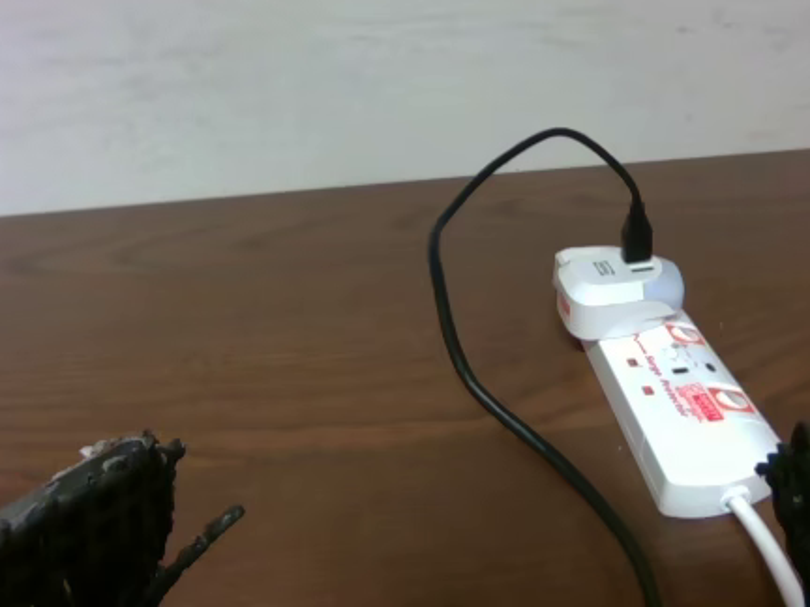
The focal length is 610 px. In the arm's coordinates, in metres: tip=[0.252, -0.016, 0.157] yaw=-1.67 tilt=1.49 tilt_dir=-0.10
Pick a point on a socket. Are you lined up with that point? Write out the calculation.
Socket: pixel (675, 401)
Where the gripper would land, going straight down: below the image
Gap right in the image ≈ 0.101 m
Gap up in the image ≈ 0.170 m
Image right, in the arm's axes = (cos(yaw), sin(yaw)) = (cos(-1.67), sin(-1.67)) = (-0.099, -0.995)
Image up, in the arm's axes = (-sin(yaw), cos(yaw)) = (0.995, -0.099)
Move = gap right × image right + gap up × image up = 0.101 × (-0.099, -0.995) + 0.170 × (0.995, -0.099) = (0.159, -0.117) m
Goal = tip + move = (0.252, -0.016) + (0.159, -0.117) = (0.411, -0.133) m
Length of the move = √(0.159² + (-0.117)²) = 0.197 m
Lined up (within 0.02 m)? 0.197 ≥ 0.02, so no
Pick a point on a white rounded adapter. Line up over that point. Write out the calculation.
White rounded adapter: pixel (615, 289)
Where the gripper would land, going straight down: below the image
Gap right in the image ≈ 0.081 m
Gap up in the image ≈ 0.228 m
Image right, in the arm's axes = (cos(yaw), sin(yaw)) = (cos(-1.67), sin(-1.67)) = (-0.099, -0.995)
Image up, in the arm's axes = (-sin(yaw), cos(yaw)) = (0.995, -0.099)
Move = gap right × image right + gap up × image up = 0.081 × (-0.099, -0.995) + 0.228 × (0.995, -0.099) = (0.219, -0.103) m
Goal = tip + move = (0.252, -0.016) + (0.219, -0.103) = (0.471, -0.119) m
Length of the move = √(0.219² + (-0.103)²) = 0.242 m
Already lined up (within 0.02 m)? 0.242 ≥ 0.02, so no
